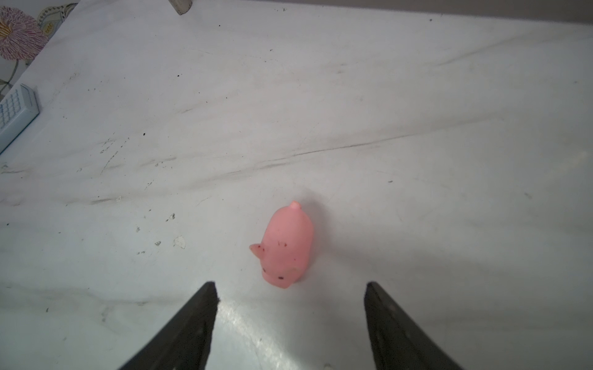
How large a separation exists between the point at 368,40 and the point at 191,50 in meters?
0.205

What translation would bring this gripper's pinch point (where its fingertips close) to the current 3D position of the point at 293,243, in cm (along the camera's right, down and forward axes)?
(0.2, -1.5, 2.5)

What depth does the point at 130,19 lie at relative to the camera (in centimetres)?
32.8

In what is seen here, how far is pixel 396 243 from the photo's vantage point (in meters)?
0.127

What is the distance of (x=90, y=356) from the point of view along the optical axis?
16.4 centimetres

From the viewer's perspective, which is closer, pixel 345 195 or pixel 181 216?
pixel 345 195

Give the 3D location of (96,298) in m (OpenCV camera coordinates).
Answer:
(-0.168, 0.099, 0.180)

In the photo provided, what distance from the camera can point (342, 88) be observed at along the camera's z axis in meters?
0.172

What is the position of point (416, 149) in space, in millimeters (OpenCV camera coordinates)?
(86, -17, 140)

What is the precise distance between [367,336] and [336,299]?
23 mm

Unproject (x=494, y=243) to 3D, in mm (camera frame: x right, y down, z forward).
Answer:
(112, 34, 114)

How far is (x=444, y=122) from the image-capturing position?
0.460 feet

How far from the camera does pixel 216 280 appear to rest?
0.153 metres

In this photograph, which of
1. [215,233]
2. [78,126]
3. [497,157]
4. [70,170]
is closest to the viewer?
[497,157]

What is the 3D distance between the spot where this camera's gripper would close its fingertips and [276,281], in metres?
0.029

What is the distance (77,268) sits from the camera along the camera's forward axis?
19.7cm

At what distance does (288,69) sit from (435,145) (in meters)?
0.137

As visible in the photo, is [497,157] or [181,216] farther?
[181,216]

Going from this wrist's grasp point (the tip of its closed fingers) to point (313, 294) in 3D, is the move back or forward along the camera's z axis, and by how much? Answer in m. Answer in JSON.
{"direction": "forward", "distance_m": 0.037}

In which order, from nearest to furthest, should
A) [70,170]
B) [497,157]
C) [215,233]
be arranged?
[497,157]
[215,233]
[70,170]

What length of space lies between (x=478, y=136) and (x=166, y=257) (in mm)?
242

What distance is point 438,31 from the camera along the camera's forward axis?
0.535ft

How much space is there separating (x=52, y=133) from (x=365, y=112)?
41.2cm

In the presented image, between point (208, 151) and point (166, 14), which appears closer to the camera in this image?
point (208, 151)

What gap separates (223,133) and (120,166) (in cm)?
12.8

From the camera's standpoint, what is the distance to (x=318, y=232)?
143 mm

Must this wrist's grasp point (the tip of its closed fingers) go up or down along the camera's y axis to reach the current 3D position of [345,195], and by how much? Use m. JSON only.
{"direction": "up", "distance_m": 0.039}
